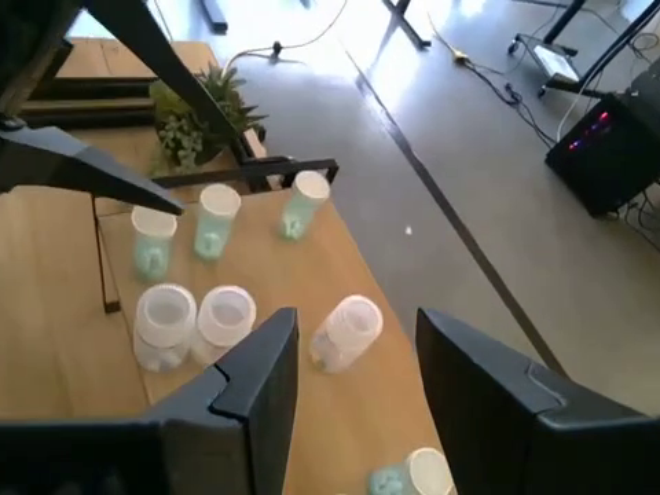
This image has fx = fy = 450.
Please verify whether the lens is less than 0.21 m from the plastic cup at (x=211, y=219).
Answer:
No
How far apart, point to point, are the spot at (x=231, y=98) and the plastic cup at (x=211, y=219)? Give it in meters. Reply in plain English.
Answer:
The Euclidean distance from the spot at (x=231, y=98) to the plastic cup at (x=211, y=219) measures 0.27 m.
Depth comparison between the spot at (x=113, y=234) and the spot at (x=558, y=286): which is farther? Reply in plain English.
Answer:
Ranking the spot at (x=113, y=234) and the spot at (x=558, y=286) by depth, the farther comes out as the spot at (x=558, y=286).
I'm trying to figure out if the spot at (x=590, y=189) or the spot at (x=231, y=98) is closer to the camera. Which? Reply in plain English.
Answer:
Checking the spot at (x=590, y=189) against the spot at (x=231, y=98), the one with less depth is the spot at (x=231, y=98).
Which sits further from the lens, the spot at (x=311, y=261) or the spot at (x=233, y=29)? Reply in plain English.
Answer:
Between the spot at (x=311, y=261) and the spot at (x=233, y=29), the one that lies farther from the camera is the spot at (x=233, y=29).
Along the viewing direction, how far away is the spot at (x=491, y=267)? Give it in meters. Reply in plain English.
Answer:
Relative to the camera, the spot at (x=491, y=267) sits at a depth of 1.98 m.
